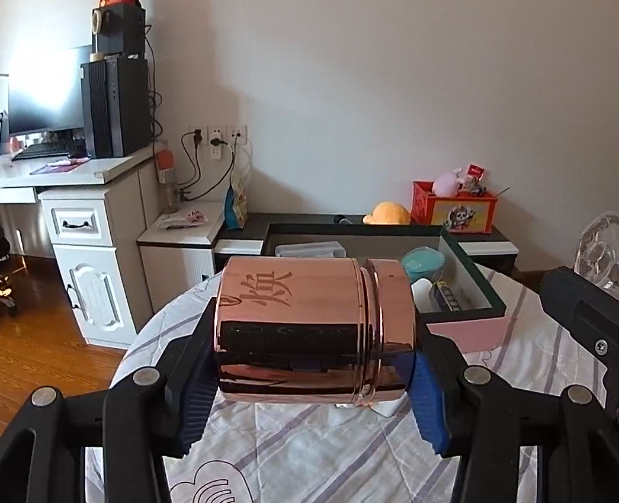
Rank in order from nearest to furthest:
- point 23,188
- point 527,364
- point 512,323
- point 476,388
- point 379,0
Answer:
point 476,388 → point 527,364 → point 512,323 → point 23,188 → point 379,0

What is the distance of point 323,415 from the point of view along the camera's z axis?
30.7 cm

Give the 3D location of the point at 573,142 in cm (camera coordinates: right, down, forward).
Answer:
(137.3, -52.0, 146.3)

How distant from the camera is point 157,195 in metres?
1.401

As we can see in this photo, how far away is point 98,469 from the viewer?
0.241 meters

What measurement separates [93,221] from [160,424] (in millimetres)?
1194

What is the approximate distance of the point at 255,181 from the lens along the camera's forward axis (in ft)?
5.058

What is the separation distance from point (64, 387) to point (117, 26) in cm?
135.1

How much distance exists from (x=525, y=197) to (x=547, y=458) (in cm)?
186.5

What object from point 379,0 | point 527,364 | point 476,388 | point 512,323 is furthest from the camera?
point 379,0

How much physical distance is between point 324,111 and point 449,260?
3.549ft

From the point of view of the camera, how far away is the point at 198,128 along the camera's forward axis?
4.727 feet

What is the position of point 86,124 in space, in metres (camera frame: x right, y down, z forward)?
(-0.816, -0.442, 1.092)

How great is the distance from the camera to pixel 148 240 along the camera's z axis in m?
1.254

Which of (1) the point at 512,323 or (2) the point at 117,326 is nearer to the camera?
(1) the point at 512,323

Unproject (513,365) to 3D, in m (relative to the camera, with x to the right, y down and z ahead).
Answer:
(0.224, 0.132, 0.346)

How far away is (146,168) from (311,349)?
4.580ft

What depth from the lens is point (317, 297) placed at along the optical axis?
0.337ft

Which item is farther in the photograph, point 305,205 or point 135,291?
point 305,205

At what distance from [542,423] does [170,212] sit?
153.0 cm

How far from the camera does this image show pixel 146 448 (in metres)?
0.059

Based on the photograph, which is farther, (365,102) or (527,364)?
(365,102)

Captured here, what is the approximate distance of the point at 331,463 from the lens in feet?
0.848
